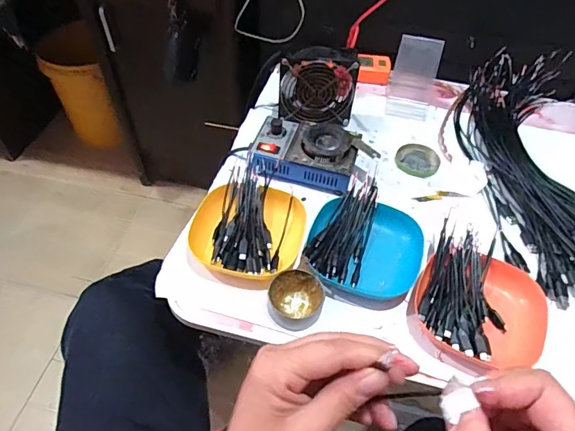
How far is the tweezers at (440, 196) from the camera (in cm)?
63.1
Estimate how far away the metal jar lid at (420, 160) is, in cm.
67.7
